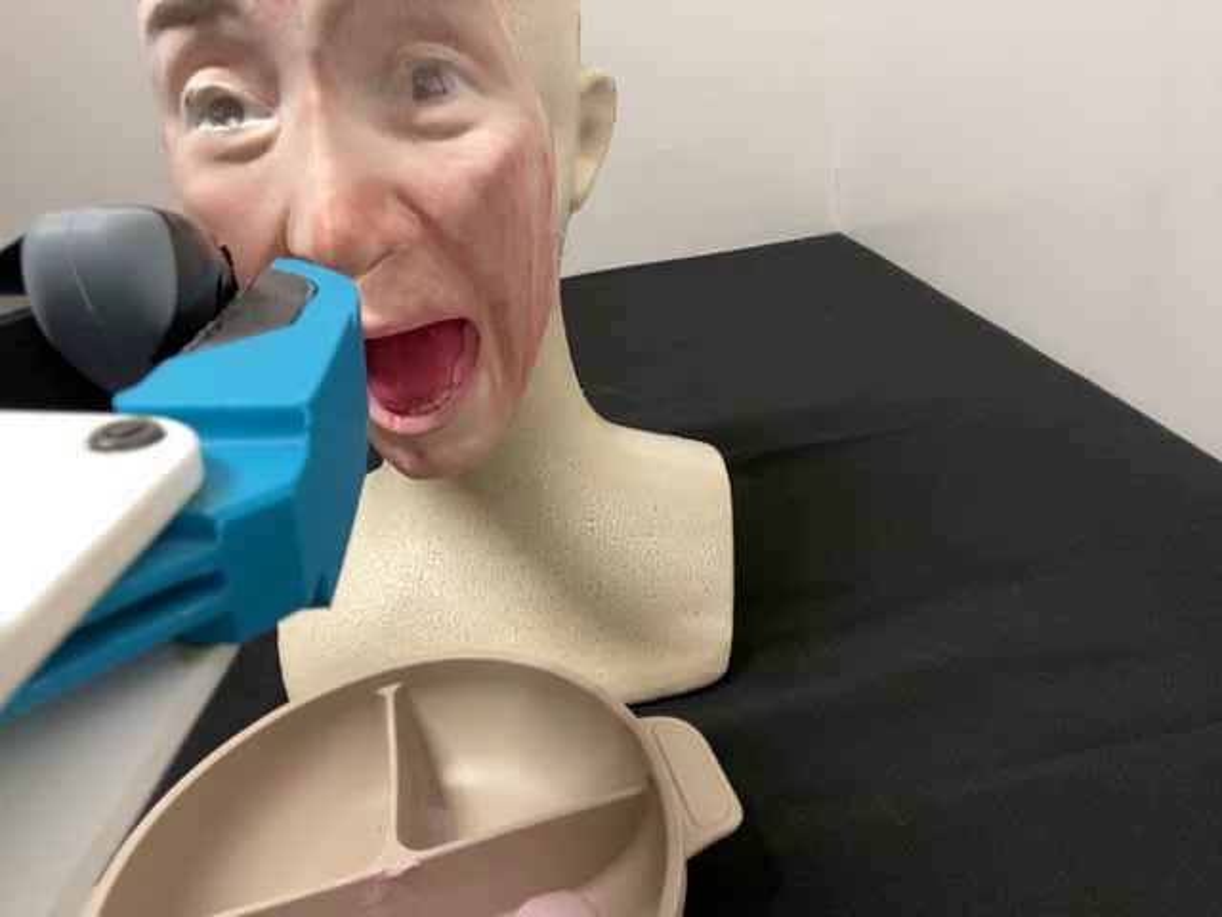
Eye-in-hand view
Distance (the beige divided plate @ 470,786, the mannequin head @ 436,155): 22 centimetres.
